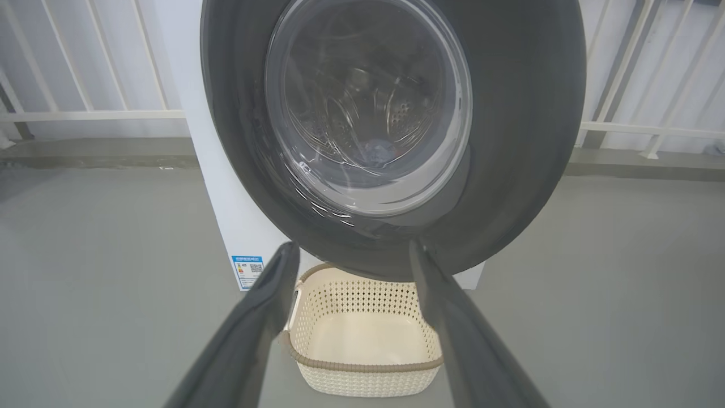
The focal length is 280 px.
From where the picture was taken, the spot at pixel (431, 137) is about 47.6 centimeters away.
The camera sees the spot at pixel (55, 136) at a depth of 118.4 centimeters.
In terms of distance to the camera, between the spot at pixel (166, 348) and the spot at pixel (546, 151) the larger belongs to the spot at pixel (166, 348).
Seen from the camera, the spot at pixel (345, 383) lies at a depth of 41.5 centimeters.
The image puts the spot at pixel (363, 32) at a depth of 41.3 centimeters.
The distance from the camera to the spot at pixel (315, 61) is 43.2 centimeters.
